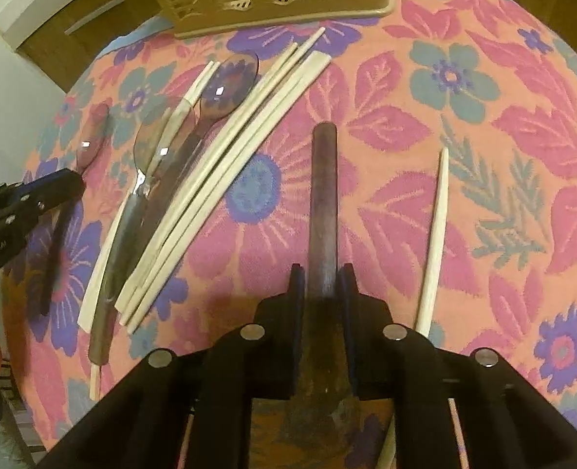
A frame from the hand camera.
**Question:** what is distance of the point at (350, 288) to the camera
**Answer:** Its depth is about 0.105m.

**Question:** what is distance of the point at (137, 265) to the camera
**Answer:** Its depth is about 0.156m.

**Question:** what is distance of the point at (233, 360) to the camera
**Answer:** Its depth is about 0.074m.

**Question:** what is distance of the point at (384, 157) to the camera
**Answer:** Its depth is about 0.140m.

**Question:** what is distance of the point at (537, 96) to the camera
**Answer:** Its depth is about 0.123m.

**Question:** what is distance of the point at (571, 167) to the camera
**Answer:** Its depth is about 0.110m.

